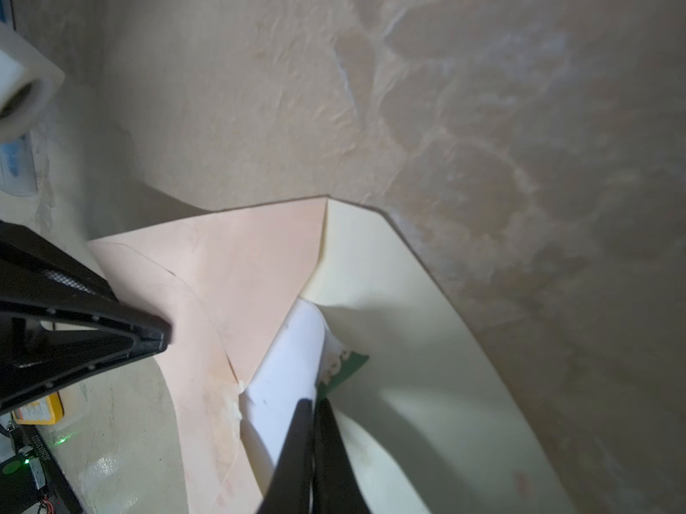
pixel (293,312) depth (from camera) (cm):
10.2
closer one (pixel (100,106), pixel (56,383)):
pixel (56,383)
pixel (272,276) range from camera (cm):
10.4
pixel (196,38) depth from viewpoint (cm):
10.1
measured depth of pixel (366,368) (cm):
9.4
